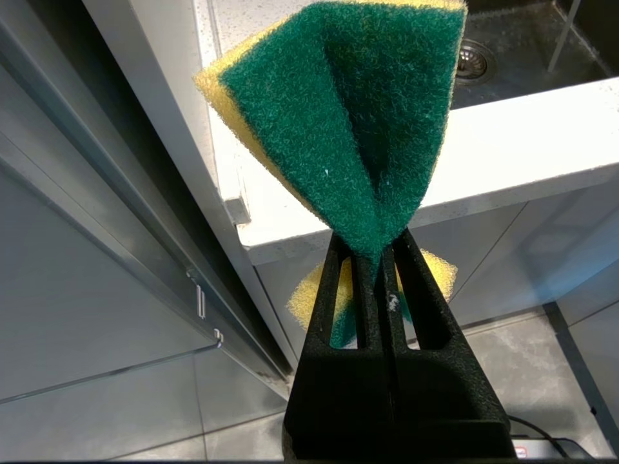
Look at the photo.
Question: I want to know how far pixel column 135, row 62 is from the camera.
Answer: 21.1 cm

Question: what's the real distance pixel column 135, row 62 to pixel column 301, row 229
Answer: 19.8 cm

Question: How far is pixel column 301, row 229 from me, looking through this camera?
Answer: 37.3 cm

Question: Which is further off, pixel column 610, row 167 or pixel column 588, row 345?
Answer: pixel column 588, row 345

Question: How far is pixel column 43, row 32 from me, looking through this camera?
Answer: 18.2 cm

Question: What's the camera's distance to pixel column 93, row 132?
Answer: 21.4 cm

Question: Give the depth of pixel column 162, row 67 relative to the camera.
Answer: 22.2 cm

